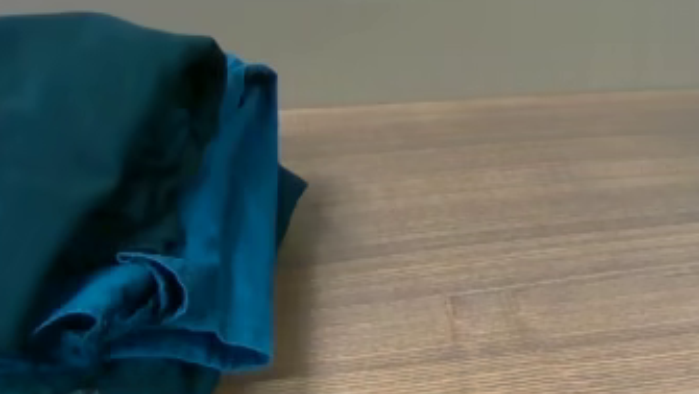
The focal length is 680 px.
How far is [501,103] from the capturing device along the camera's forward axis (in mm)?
606

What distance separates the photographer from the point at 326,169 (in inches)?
20.30

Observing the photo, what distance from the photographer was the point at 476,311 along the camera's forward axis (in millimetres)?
369

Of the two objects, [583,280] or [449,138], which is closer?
[583,280]

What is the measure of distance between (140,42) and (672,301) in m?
0.316

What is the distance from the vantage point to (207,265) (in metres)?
0.317

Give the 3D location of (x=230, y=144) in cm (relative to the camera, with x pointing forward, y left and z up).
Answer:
(38.1, 6.3, 2.9)

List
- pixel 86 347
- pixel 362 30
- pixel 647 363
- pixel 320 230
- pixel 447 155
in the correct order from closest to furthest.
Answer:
pixel 86 347 → pixel 647 363 → pixel 320 230 → pixel 447 155 → pixel 362 30

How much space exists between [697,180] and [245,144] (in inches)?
12.76

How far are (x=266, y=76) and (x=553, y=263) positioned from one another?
214mm

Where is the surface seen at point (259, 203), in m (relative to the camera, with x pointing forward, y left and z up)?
(0.378, 0.047, -0.003)

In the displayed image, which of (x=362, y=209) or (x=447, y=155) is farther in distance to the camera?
(x=447, y=155)

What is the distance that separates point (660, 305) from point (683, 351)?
0.036 metres

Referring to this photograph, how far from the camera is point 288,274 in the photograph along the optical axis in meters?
0.410

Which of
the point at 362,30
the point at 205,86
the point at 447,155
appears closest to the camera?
the point at 205,86

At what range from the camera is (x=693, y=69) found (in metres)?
0.610

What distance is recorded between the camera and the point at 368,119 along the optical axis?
589 mm

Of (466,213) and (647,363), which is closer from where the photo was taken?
(647,363)

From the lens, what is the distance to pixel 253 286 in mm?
330

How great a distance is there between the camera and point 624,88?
0.619 m

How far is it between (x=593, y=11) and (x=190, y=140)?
0.393m

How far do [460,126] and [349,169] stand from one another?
0.376 feet

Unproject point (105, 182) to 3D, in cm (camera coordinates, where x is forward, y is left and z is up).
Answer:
(29.9, 10.0, 0.6)
